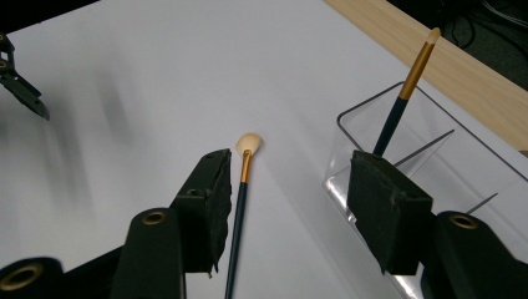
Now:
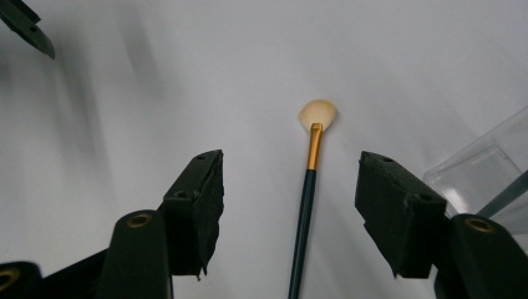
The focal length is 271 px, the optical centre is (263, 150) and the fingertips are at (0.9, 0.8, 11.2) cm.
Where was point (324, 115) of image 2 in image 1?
[252, 143]
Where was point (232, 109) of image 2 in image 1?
[186, 145]
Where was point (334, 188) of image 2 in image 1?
[262, 197]
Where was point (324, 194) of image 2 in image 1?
[254, 200]
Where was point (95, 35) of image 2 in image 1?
[79, 97]
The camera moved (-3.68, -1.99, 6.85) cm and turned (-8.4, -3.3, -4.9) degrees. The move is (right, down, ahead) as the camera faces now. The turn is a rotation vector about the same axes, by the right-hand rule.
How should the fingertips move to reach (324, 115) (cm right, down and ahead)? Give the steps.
Same point in image 1: (252, 143)
Lens distortion: small
Corrected for the turn = (252, 143) rotated by (8.4, 3.3, 4.9) degrees = (270, 103)
Parallax in x = 270 - 324 = -54 px
Pixels from centre = 270 - 263 = 7 px
Depth = (focal length × move right - pixels from centre × move ahead) / parallax = (271 × (-3.68) - 7 × 6.85) / (-54) = (-997.28 - 47.95) / (-54) = -1045.23 / (-54) = 19.4 cm
Right of the camera = (x - centre x) × depth / focal length = (324 - 263) × 19.4 / 271 = 4.4 cm
Down from the camera = (y - centre y) × depth / focal length = (115 - 150) × 19.4 / 271 = -2.5 cm
Offset = (right, down, depth) - fingertips = (4.4, -2.5, 19.4) - (0.9, 0.8, 11.2) = (3.5, -3.3, 8.2) cm
Between the fingers? no
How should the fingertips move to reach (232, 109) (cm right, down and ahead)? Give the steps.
Same point in image 1: (186, 145)
Lens distortion: small
Corrected for the turn = (186, 145) rotated by (8.4, 3.3, 4.9) degrees = (204, 99)
Parallax in x = 204 - 232 = -28 px
Pixels from centre = 204 - 263 = -59 px
Depth = (focal length × move right - pixels from centre × move ahead) / parallax = (271 × (-3.68) - (-59) × 6.85) / (-28) = (-997.28 - (-404.15)) / (-28) = -593.13 / (-28) = 21.2 cm
Right of the camera = (x - centre x) × depth / focal length = (232 - 263) × 21.2 / 271 = -2.4 cm
Down from the camera = (y - centre y) × depth / focal length = (109 - 150) × 21.2 / 271 = -3.2 cm
Offset = (right, down, depth) - fingertips = (-2.4, -3.2, 21.2) - (0.9, 0.8, 11.2) = (-3.3, -4.0, 10.0) cm
Between the fingers? no
